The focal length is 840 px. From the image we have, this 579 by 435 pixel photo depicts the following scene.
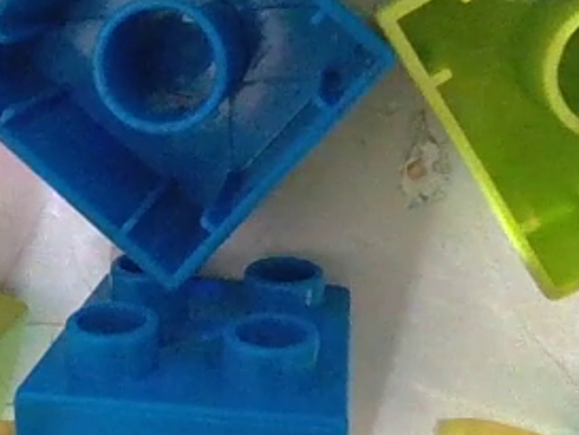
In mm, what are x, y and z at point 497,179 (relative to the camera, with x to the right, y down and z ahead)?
(20, -4, 84)

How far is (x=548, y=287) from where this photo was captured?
7.9cm

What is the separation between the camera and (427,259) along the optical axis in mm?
104

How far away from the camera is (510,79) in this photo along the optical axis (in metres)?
0.09

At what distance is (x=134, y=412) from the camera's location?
0.08 m

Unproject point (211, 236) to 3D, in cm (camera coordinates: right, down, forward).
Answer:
(-0.8, 0.2, 8.0)

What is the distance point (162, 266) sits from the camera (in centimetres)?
8.2

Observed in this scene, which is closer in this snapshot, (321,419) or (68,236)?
(321,419)

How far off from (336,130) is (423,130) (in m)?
0.01

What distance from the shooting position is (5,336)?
0.329 ft

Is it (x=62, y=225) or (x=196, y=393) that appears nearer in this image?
(x=196, y=393)

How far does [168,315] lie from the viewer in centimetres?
9.2

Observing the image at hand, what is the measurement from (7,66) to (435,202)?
0.05 meters

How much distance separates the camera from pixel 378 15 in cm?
7.3

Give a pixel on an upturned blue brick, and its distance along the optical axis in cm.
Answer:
(162,83), 9.2 cm

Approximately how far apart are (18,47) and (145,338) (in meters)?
0.03
